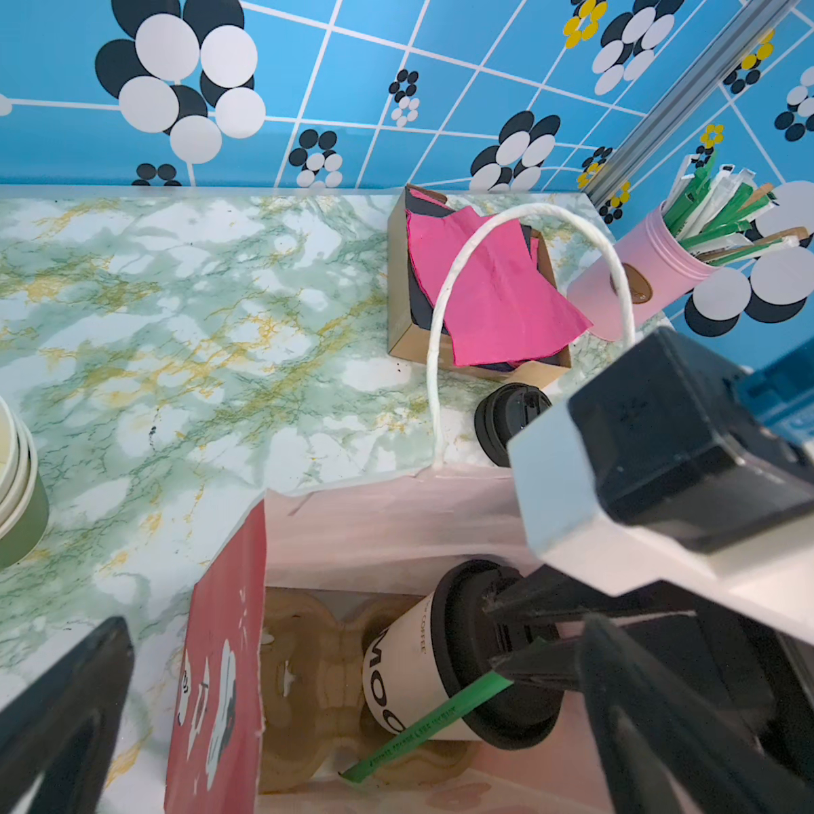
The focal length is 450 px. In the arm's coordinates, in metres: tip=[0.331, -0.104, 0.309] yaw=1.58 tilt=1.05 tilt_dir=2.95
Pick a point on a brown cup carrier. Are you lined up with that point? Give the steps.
Brown cup carrier: pixel (321, 722)
Spot straight below the gripper: (213, 666)
Gap right in the picture: about 0.072 m
Gap up in the picture: about -0.031 m
Picture right, in the arm's axes = (cos(yaw), sin(yaw)) = (cos(1.58), sin(1.58)) = (-0.009, 1.000)
Picture up, in the arm's axes = (-sin(yaw), cos(yaw)) = (-1.000, -0.009)
Move = gap right * picture right + gap up * picture up = 0.072 * (-0.009, 1.000) + (-0.031) * (-1.000, -0.009) = (0.030, 0.072) m
Goal = tip + move = (0.331, -0.104) + (0.030, 0.072) = (0.361, -0.032) m
Distance to move = sqrt(0.030^2 + 0.072^2) = 0.078 m
Lined up (within 0.02 m)? 0.078 >= 0.02, so no
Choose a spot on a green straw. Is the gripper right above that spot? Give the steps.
Green straw: pixel (494, 682)
Spot straight below the gripper: (213, 666)
Gap right in the picture: about 0.095 m
Gap up in the picture: about -0.009 m
Picture right, in the arm's axes = (cos(yaw), sin(yaw)) = (cos(1.58), sin(1.58)) = (-0.009, 1.000)
Picture up, in the arm's axes = (-sin(yaw), cos(yaw)) = (-1.000, -0.009)
Move = gap right * picture right + gap up * picture up = 0.095 * (-0.009, 1.000) + (-0.009) * (-1.000, -0.009) = (0.008, 0.095) m
Goal = tip + move = (0.331, -0.104) + (0.008, 0.095) = (0.339, -0.009) m
Distance to move = sqrt(0.008^2 + 0.095^2) = 0.095 m
Lined up (within 0.02 m)? 0.095 >= 0.02, so no
